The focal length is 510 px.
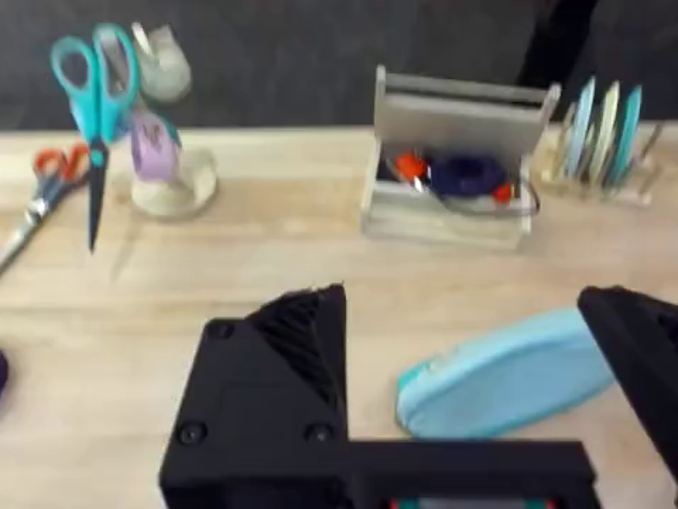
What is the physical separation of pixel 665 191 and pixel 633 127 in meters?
0.138

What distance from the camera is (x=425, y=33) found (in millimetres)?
1097

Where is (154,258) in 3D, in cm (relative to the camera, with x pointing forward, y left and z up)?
(57.5, 20.4, -0.4)

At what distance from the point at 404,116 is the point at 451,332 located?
0.239 m

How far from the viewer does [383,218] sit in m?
0.594

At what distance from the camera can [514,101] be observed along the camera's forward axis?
21.18 inches

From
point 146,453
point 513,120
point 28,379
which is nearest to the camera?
point 146,453

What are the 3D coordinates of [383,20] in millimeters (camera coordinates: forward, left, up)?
(1081, -94, 489)

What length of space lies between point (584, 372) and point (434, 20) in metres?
0.876

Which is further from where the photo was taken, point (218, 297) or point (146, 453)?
point (218, 297)

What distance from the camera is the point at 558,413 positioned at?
0.468 m

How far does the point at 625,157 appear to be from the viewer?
0.554m

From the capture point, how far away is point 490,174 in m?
0.565

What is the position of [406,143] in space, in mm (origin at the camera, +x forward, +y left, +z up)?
(601, -79, 130)

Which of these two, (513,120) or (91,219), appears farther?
(513,120)

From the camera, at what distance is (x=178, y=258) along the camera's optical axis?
574 mm

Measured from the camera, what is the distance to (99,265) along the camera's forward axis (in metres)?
0.569

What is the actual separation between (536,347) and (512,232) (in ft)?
0.623

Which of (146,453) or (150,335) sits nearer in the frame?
(146,453)

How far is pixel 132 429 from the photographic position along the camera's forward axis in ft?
1.522

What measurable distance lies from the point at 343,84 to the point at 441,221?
0.676 metres

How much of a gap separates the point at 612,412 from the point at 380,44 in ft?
2.927

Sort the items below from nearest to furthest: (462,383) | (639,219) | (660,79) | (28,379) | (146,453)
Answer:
(462,383)
(146,453)
(28,379)
(639,219)
(660,79)
